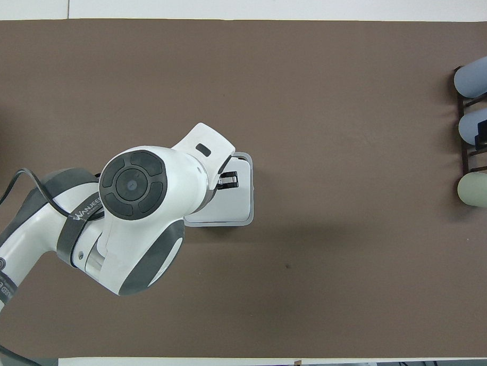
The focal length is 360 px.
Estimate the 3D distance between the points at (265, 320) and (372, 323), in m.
0.239
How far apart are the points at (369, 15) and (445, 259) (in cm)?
60.8
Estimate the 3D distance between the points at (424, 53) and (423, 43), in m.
0.024
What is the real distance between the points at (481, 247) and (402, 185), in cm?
22.9
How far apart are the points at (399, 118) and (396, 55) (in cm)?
15.5
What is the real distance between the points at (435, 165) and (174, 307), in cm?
68.4
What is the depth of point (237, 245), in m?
0.840
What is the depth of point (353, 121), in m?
0.874
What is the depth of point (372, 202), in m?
0.848
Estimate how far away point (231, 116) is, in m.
0.875
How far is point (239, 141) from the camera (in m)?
0.868
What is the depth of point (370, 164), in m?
0.853
